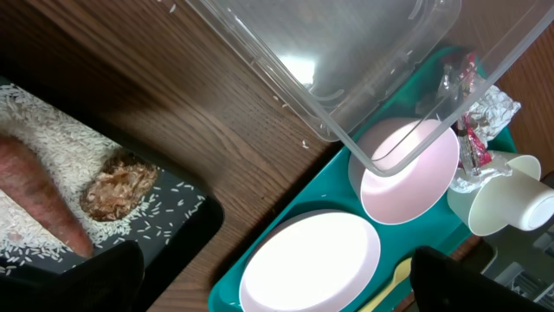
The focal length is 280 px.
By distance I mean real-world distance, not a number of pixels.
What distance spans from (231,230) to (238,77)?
0.527ft

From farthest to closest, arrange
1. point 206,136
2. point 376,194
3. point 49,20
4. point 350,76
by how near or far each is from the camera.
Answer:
point 376,194 > point 350,76 > point 206,136 > point 49,20

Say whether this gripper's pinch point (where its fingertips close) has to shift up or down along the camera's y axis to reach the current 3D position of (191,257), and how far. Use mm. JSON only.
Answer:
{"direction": "down", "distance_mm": 56}

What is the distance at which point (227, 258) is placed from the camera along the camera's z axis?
1.039 feet

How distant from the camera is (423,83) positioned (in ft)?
0.914

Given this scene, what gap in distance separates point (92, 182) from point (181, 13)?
15.2cm

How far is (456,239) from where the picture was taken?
0.437 meters

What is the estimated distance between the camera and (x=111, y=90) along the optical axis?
0.212 metres

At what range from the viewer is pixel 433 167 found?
1.041ft

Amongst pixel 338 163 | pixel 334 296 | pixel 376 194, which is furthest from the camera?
pixel 334 296

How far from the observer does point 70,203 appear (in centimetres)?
23.0

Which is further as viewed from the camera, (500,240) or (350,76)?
(500,240)

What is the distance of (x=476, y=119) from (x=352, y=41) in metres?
0.164

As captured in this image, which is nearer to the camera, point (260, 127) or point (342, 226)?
point (260, 127)

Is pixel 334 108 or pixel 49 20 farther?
pixel 334 108

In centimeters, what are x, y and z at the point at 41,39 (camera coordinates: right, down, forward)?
(-15.8, -7.9, 18.6)

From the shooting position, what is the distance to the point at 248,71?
24.0 cm

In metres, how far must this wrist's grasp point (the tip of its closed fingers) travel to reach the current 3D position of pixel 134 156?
0.173

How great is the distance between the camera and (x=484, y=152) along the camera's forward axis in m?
0.306

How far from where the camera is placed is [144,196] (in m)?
0.252

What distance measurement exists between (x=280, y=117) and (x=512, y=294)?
22.1cm

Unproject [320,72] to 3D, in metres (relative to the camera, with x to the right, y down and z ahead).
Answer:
(0.040, -0.078, 0.260)

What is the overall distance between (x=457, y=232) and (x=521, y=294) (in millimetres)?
123

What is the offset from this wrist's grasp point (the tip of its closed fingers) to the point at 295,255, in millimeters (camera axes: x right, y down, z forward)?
(23, 86, 248)

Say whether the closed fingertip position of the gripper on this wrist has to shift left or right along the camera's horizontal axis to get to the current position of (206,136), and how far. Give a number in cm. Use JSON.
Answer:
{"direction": "left", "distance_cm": 6.3}

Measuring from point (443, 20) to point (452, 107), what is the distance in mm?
118

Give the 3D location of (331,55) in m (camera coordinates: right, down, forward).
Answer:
(0.050, -0.094, 0.257)
